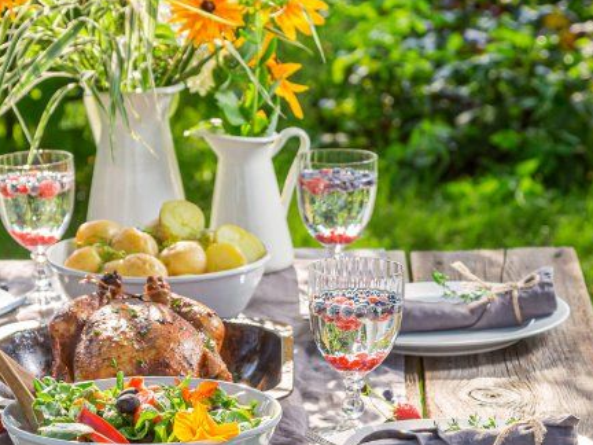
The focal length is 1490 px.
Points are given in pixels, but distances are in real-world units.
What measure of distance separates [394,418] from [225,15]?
74 centimetres

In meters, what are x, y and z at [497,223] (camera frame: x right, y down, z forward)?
(0.72, 0.00, 5.47)

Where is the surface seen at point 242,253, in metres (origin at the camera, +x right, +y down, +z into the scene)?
(-0.09, 0.05, 2.56)

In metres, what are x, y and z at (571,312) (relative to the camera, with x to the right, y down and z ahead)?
(0.50, 0.16, 2.75)

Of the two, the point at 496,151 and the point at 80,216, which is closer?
the point at 80,216

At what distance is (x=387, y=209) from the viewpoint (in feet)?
18.1

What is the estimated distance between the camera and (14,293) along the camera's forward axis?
9.19 feet

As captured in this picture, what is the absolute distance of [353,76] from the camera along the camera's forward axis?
610cm

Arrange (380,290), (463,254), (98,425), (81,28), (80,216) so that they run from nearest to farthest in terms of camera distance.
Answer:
1. (98,425)
2. (380,290)
3. (81,28)
4. (463,254)
5. (80,216)

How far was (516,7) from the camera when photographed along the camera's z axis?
22.1 feet

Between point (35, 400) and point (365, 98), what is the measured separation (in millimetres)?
4386

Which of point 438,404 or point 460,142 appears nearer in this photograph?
point 438,404

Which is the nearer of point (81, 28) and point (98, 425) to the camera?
point (98, 425)

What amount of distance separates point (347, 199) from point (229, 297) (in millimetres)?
296

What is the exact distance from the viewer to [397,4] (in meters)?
6.70

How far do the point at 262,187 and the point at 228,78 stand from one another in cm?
23

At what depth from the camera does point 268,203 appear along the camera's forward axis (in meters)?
2.82

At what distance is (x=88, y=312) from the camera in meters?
2.17

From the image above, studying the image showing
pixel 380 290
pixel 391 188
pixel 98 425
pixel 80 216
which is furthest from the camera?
pixel 391 188

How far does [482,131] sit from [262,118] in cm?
331

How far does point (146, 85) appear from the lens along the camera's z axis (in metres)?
2.71

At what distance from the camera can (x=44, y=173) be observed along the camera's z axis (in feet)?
8.30

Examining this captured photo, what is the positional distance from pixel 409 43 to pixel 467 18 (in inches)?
18.9
